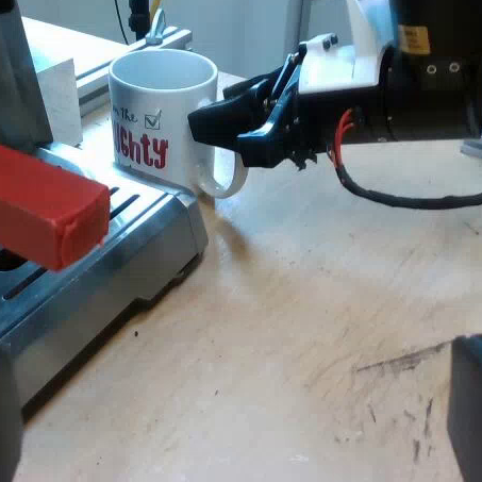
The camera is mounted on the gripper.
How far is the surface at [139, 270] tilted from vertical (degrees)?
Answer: 10 degrees.
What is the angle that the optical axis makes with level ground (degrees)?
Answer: 37 degrees.
